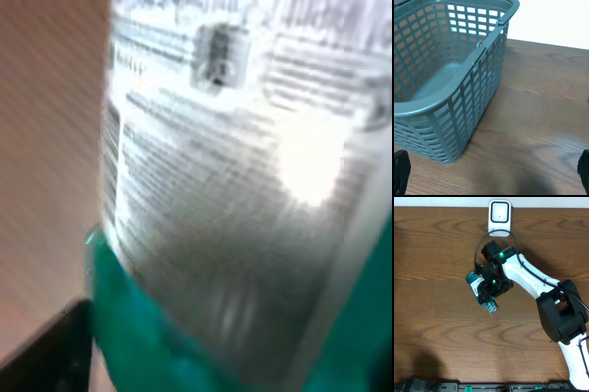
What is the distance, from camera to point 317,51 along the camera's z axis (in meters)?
0.061

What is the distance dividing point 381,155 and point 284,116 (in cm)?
1.9

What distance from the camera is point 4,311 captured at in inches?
6.73

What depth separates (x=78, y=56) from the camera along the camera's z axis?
0.096m

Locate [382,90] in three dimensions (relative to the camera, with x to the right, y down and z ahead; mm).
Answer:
(32, -18, 60)

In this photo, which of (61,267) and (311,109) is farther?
(61,267)

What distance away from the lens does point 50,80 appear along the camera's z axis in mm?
103

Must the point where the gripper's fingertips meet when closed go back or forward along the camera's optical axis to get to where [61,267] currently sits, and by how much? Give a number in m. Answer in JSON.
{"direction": "forward", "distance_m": 0.042}

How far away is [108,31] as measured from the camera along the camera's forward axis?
90 millimetres

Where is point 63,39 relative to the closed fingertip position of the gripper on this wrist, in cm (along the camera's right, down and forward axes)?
(-3.7, -7.7, 0.1)

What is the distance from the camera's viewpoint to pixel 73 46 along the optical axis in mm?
96

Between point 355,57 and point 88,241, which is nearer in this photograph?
point 355,57

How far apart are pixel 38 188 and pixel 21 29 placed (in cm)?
5.1

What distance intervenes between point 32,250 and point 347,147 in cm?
12.4

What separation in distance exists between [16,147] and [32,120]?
0.048 ft

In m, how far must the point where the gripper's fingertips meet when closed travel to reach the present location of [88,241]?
0.052

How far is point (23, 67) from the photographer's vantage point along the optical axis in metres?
0.106

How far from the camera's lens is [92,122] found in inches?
4.06

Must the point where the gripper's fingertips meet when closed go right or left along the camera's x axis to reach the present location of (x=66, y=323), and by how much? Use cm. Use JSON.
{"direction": "left", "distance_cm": 2.7}

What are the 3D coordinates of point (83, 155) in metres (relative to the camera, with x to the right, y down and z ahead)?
(-0.035, -0.013, 0.109)

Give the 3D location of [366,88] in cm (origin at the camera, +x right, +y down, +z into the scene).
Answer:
(3.0, -1.9, 6.1)

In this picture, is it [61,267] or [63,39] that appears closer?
[63,39]

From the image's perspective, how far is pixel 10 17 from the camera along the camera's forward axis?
10.2cm

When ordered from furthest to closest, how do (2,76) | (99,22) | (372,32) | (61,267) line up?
(61,267) > (2,76) > (99,22) > (372,32)

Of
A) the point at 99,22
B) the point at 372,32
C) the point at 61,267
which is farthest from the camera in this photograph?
the point at 61,267

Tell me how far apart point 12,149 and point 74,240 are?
0.124 feet
